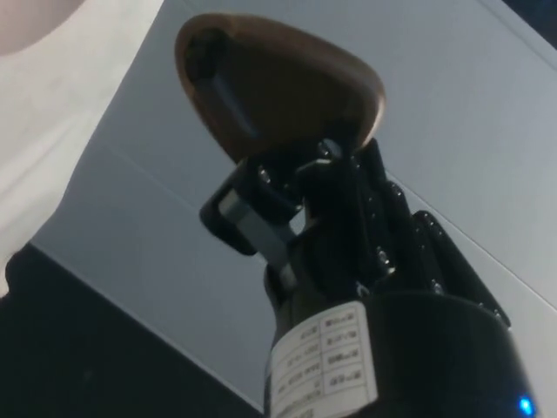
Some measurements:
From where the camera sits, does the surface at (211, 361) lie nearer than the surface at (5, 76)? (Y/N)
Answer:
N
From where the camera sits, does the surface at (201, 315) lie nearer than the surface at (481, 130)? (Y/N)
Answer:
N
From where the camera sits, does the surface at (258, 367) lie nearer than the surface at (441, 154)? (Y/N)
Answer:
N
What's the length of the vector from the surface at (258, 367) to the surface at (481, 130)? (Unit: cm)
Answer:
82 centimetres
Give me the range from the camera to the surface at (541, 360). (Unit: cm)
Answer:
128 centimetres
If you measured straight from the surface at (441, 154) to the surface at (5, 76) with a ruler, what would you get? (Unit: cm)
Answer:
93 centimetres
